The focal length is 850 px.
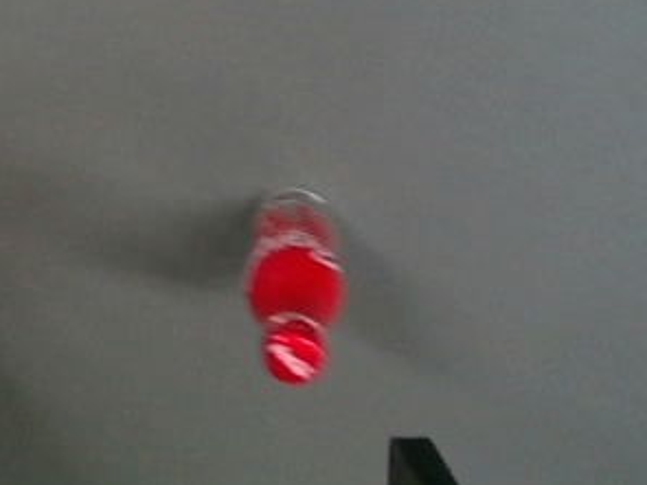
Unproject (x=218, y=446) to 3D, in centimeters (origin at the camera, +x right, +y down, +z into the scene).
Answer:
(-7.9, 15.0, 63.3)

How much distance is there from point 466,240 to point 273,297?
190mm

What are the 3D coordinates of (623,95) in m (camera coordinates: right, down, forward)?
(0.186, -0.094, 0.559)

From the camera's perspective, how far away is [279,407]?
24.59 inches

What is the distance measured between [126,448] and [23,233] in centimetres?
18.2

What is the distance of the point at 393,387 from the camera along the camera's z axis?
623 millimetres

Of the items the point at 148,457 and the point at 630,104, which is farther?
the point at 148,457

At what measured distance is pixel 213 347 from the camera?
0.605 m

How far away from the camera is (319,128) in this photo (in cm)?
55.4

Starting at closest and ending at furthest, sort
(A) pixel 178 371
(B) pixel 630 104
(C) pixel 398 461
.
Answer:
(C) pixel 398 461
(B) pixel 630 104
(A) pixel 178 371

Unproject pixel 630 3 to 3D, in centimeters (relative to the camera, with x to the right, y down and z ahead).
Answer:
(18.5, -14.7, 54.0)

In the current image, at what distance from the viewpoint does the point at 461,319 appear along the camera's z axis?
607 millimetres

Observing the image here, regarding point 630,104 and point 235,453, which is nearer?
point 630,104

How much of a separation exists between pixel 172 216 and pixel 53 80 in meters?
0.121

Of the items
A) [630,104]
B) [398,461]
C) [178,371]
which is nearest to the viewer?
[398,461]

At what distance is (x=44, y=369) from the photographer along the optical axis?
1.984 feet

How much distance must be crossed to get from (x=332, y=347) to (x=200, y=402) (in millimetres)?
104

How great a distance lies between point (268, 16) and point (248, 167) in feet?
0.329

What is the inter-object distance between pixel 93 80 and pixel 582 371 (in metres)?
0.389

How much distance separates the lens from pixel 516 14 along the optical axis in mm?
537

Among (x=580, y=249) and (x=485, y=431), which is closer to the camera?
(x=580, y=249)

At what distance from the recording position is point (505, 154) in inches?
22.36

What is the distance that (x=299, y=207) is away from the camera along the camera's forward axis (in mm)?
542
